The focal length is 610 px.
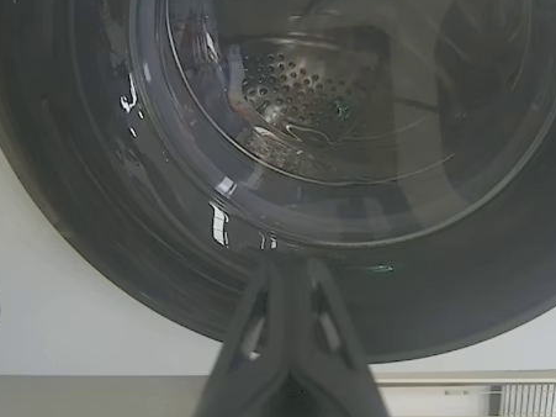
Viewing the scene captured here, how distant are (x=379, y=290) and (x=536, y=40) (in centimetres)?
21.2

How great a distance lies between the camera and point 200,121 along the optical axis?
0.441 metres

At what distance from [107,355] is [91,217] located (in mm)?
185

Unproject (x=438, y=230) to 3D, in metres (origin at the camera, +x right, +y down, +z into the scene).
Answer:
(0.119, 0.017, 0.443)

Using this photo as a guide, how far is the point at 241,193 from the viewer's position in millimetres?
465

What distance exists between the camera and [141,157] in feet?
1.407

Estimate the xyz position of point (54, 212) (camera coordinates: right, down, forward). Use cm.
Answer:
(-15.6, 0.4, 43.1)

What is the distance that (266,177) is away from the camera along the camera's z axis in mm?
457

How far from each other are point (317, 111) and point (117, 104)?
0.139 metres

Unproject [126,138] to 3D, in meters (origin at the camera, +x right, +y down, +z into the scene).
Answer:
(-0.104, -0.047, 0.419)

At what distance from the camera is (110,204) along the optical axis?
430mm

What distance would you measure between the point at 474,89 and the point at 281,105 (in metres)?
0.134

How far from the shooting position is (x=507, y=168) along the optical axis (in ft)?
1.358

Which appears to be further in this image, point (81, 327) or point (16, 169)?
point (81, 327)

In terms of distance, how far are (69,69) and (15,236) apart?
0.178m

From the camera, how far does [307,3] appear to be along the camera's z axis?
0.393 meters

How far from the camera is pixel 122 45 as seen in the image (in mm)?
397

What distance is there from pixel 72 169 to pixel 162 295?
4.52 inches

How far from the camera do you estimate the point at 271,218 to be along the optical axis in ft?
1.524

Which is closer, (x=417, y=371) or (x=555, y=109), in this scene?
(x=555, y=109)

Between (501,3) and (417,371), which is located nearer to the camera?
(501,3)
